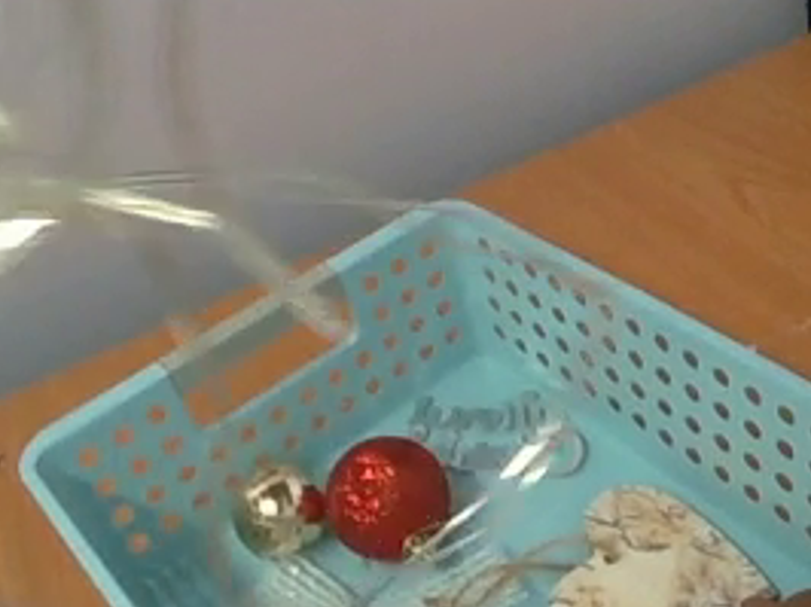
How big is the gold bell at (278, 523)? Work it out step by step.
Physical span ~ 3.4 cm
Opposite edges: (278, 468), (278, 556)
Span in pixels = 556 - 468 = 88 px
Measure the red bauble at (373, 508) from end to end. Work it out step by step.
Physical span ~ 4.9 cm
Opposite edges: (340, 542), (431, 451)
Span in pixels = sqrt((431 - 340)**2 + (542 - 451)**2) = 129 px
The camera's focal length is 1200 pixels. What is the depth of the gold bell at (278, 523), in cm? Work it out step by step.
Depth = focal length * physical span / span in pixels = 1200 * 3.4 / 88 = 46.4 cm
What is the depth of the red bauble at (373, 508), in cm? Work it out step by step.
Depth = focal length * physical span / span in pixels = 1200 * 4.9 / 129 = 45.6 cm
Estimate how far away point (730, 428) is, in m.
0.43
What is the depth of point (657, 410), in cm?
46.8
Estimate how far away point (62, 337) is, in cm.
67.2
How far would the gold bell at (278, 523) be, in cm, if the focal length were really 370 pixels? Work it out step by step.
Depth = focal length * physical span / span in pixels = 370 * 3.4 / 88 = 14.3 cm
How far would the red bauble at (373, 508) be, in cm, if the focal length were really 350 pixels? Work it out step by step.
Depth = focal length * physical span / span in pixels = 350 * 4.9 / 129 = 13.3 cm
